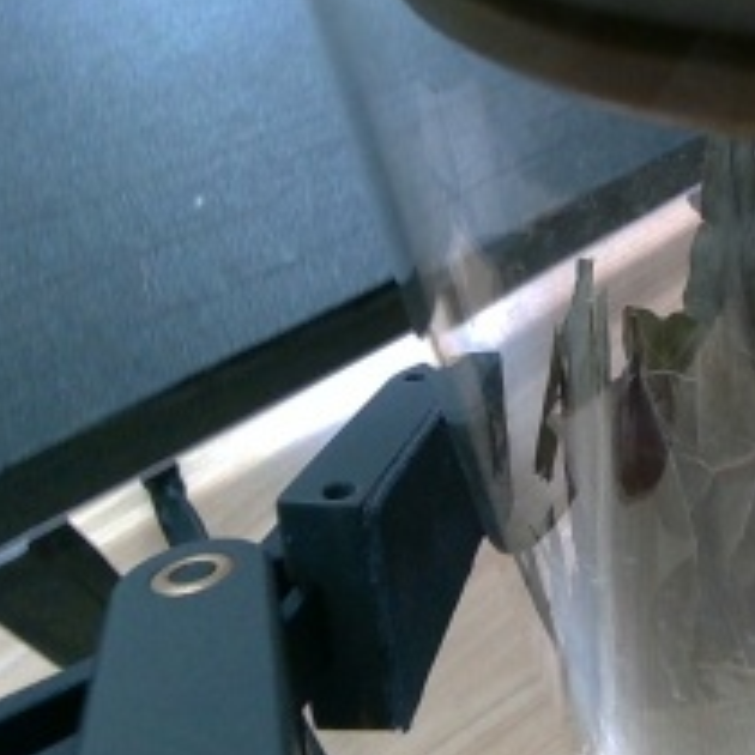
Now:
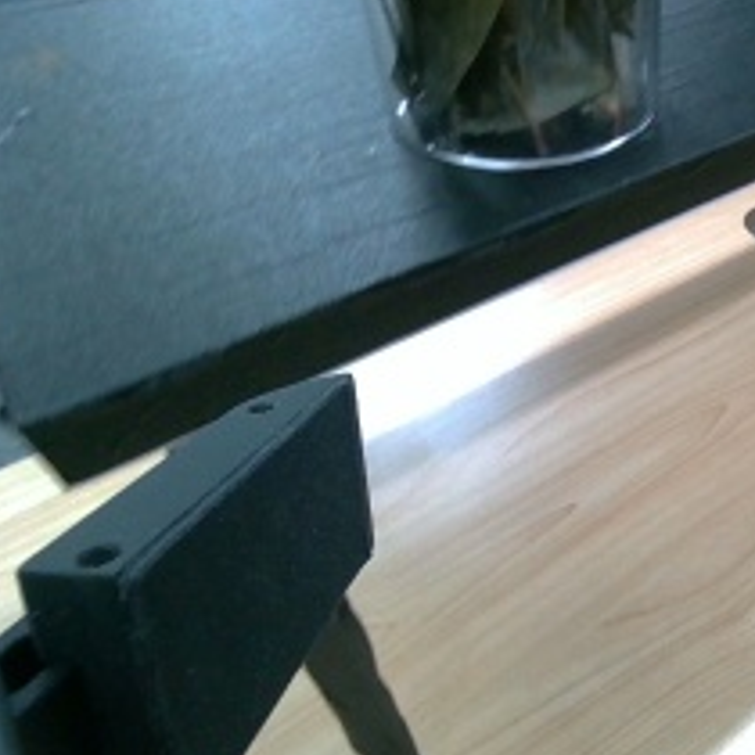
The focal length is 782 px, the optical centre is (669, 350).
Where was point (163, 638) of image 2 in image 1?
on the gripper
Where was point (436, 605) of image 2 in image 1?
hidden
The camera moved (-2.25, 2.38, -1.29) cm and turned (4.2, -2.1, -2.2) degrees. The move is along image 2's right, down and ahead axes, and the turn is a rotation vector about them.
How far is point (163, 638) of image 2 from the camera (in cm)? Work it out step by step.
In image 1: it moves with the camera, so can't triangulate
Estimated depth: about 5.7 cm
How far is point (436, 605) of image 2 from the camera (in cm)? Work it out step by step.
In image 1: hidden, so can't triangulate
Estimated depth: about 32.3 cm
